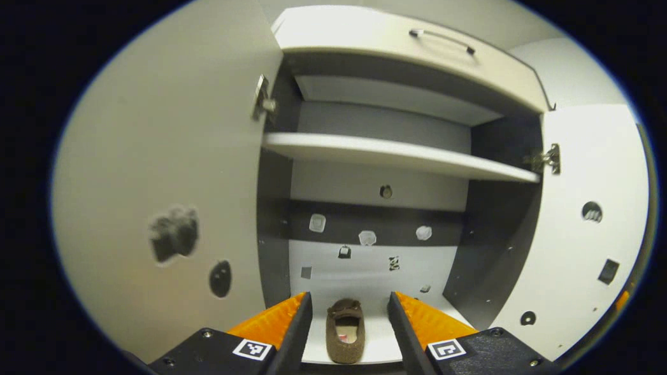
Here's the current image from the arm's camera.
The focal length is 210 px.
**Question:** What's the distance between the spot at (x=434, y=281) and the spot at (x=304, y=142) in inches? Format: JSON
**Answer:** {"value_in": 22.5}

**Question:** Estimate the camera's range to the spot at (x=424, y=291). I need it in inches. Format: JSON
**Answer:** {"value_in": 19.6}

**Question:** How far away does the spot at (x=473, y=242) sit from the point where this was shot in inches? Format: JSON
**Answer:** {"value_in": 16.2}

**Question:** Report the depth value at the spot at (x=248, y=80). I need it in inches. Format: JSON
**Answer:** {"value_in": 6.2}

**Question:** distance camera the spot at (x=434, y=281)
I need it in inches. Format: JSON
**Answer:** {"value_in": 19.5}

**Question:** Work out how far the spot at (x=236, y=75) is from the camera's viewpoint. I need it in inches. Format: JSON
**Answer:** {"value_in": 5.3}

